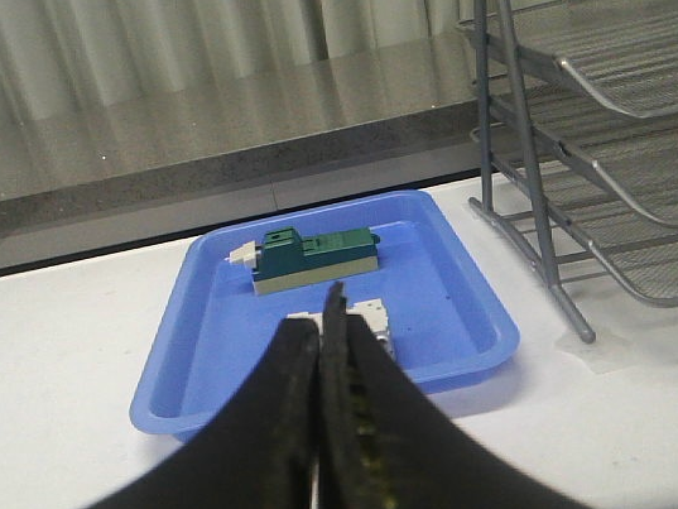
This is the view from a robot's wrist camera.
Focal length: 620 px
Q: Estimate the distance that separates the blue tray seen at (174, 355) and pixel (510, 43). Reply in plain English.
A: The blue tray seen at (174, 355) and pixel (510, 43) sit about 34.3 centimeters from each other.
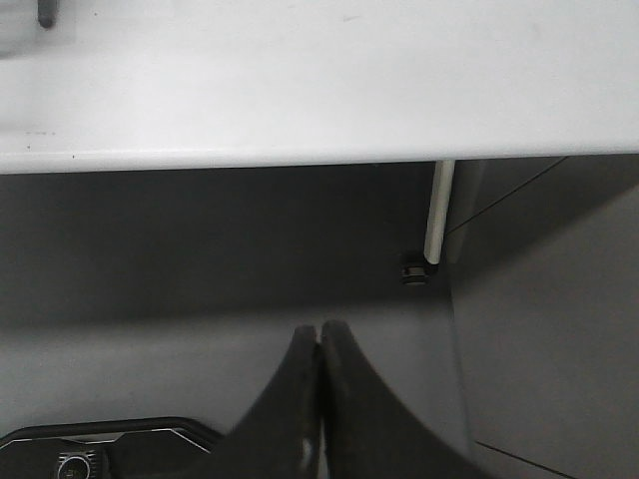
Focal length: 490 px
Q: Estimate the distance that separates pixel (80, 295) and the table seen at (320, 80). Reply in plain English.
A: Pixel (80, 295) and the table seen at (320, 80) sit about 88.2 centimeters from each other.
